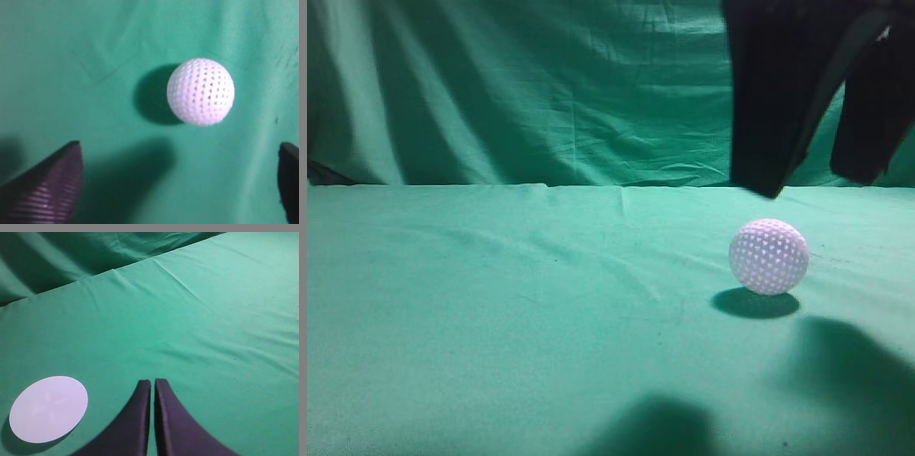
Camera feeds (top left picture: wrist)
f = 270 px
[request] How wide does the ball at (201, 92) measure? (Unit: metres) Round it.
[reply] 0.04 metres
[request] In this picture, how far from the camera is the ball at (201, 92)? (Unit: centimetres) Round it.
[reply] 14 centimetres
